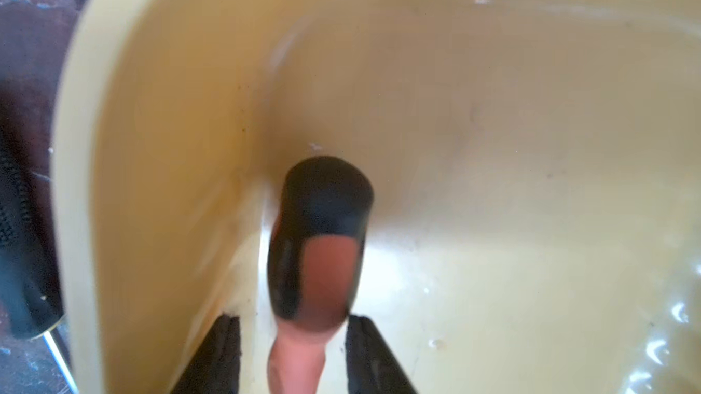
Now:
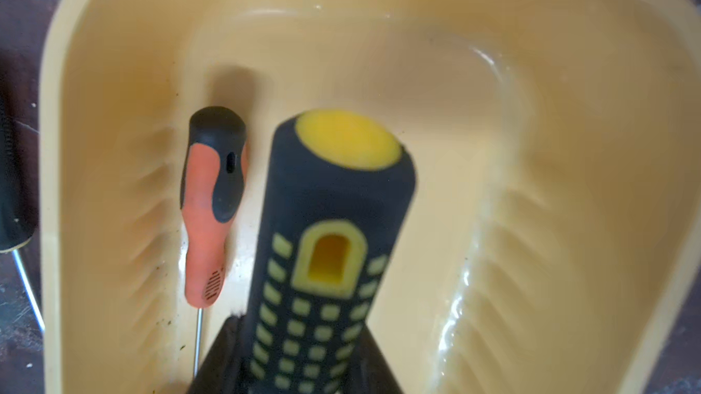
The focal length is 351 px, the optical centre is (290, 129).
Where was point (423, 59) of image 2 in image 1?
[615, 56]
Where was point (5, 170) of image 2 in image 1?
[23, 240]
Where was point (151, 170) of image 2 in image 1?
[220, 239]
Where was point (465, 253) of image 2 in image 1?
[651, 317]
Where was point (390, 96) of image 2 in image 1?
[558, 112]
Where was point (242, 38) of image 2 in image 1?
[335, 43]
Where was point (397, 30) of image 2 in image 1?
[577, 15]
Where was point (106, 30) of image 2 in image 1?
[162, 69]
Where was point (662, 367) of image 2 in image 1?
out of view
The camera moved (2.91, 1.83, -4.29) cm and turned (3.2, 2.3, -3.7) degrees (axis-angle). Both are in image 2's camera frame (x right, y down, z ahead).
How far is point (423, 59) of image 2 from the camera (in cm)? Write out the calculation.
Match in image 1: (615, 56)
Lens distortion: small
Without the rotation = (615, 56) rotated by (-3.2, -2.3, 3.7) degrees = (590, 98)
Shift in x = 590 - 423 = 167 px
Pixels from centre = 590 - 290 = 300 px
Depth = (focal length × move right - pixels from centre × move ahead) / shift = (351 × 2.91 - 300 × (-4.29)) / 167 = (1021.41 - (-1287)) / 167 = 2308.41 / 167 = 13.8 cm
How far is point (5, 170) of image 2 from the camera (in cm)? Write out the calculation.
Match in image 1: (23, 240)
Lens distortion: small, but non-square pixels can throw off triangulation
Estimated depth ≈ 15.6 cm
